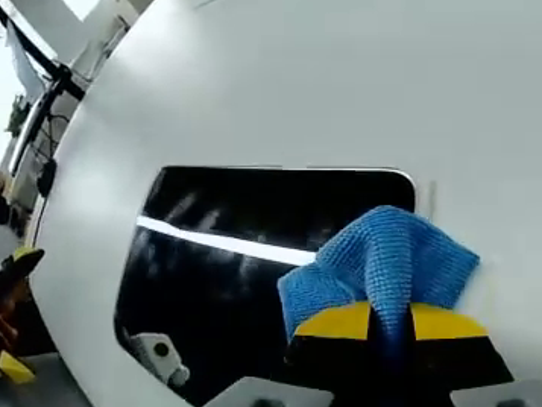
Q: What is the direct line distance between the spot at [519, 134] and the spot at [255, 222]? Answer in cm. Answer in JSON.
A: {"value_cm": 15.5}
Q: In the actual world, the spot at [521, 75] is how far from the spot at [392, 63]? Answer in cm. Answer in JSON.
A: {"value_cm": 8.6}
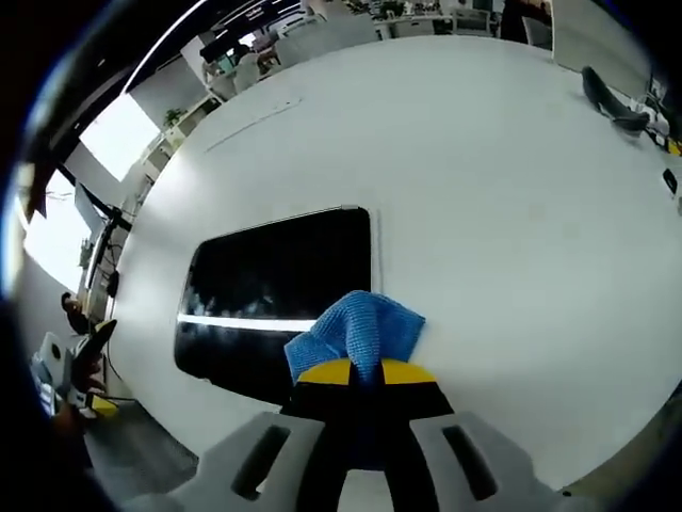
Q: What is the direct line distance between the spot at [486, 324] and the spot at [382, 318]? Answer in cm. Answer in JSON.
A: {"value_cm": 7.2}
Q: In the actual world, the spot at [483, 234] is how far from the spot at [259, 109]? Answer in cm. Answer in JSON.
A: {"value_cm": 57.9}
